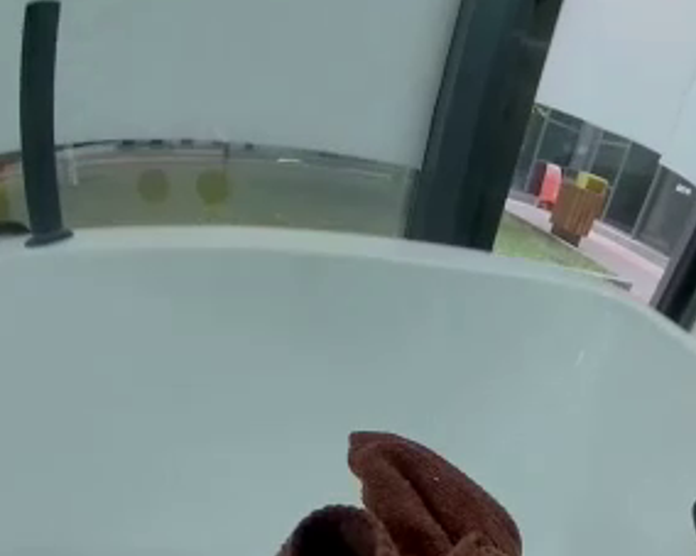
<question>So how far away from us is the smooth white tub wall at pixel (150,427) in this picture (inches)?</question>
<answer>12.0 inches</answer>
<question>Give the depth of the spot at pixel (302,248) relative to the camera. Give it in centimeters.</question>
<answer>30.5 centimeters</answer>
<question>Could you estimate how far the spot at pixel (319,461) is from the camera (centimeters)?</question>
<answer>32.4 centimeters</answer>
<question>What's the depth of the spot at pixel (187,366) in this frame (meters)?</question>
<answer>0.303 meters</answer>
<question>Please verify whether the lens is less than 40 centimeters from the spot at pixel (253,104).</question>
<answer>no</answer>
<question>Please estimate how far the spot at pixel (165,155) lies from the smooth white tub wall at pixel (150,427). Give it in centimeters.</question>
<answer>58.2 centimeters</answer>
